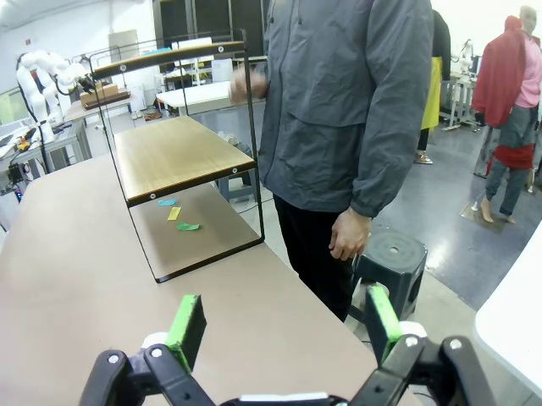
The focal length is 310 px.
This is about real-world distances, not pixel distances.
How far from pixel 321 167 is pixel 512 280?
1.438 ft

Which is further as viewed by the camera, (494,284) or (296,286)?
(494,284)

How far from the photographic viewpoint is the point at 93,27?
4.510 m

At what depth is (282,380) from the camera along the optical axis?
1.081ft

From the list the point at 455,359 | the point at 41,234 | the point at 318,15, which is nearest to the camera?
the point at 455,359

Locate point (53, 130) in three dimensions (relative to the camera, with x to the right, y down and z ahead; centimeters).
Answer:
(-181.8, -67.4, 203.1)

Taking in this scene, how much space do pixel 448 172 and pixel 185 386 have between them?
2.923m

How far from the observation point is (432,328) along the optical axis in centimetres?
118.0

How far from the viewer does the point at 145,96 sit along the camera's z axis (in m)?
5.736

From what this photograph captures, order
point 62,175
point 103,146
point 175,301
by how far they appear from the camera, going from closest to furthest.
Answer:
point 175,301 < point 62,175 < point 103,146

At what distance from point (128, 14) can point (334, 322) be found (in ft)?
22.411

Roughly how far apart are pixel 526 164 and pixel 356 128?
1.795 metres

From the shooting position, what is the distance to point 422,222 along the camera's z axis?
1.866 metres

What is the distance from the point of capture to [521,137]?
57.70 inches

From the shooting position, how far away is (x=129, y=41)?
5113mm

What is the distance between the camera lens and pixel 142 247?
1.686 feet

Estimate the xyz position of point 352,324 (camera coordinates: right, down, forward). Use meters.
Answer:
(0.348, 0.485, 1.215)

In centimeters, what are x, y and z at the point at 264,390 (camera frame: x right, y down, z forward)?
(-0.8, 21.2, 31.9)

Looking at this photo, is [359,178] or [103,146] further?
[103,146]

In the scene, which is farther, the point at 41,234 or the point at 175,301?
the point at 41,234

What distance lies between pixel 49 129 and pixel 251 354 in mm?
2345

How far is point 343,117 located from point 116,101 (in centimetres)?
214.2

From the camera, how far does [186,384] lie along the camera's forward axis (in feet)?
0.263
